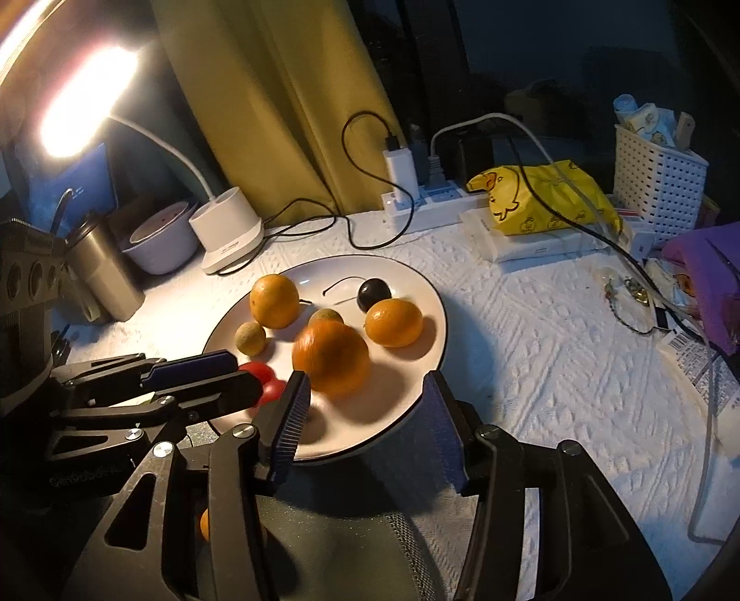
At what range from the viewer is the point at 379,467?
136 mm

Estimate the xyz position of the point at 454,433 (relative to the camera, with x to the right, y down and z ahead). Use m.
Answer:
(0.026, 0.039, 0.076)

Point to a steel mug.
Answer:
(104,268)

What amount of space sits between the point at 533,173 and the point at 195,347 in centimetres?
36.5

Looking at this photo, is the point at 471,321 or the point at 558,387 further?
the point at 471,321

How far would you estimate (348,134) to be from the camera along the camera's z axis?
293mm

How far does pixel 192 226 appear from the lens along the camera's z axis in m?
0.351

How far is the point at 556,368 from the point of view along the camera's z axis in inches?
5.87

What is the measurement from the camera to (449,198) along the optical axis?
0.291 meters

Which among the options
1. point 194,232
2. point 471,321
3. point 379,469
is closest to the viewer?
point 379,469

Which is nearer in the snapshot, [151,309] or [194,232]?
[151,309]

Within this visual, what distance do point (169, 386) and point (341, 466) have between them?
0.106 m

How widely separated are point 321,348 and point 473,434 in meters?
0.095

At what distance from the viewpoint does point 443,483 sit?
0.123 metres

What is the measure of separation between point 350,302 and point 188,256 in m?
0.325

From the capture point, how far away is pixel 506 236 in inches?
8.95

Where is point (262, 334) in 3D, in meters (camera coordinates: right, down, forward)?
(-0.080, 0.024, 0.207)

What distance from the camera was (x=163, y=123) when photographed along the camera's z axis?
0.844 ft
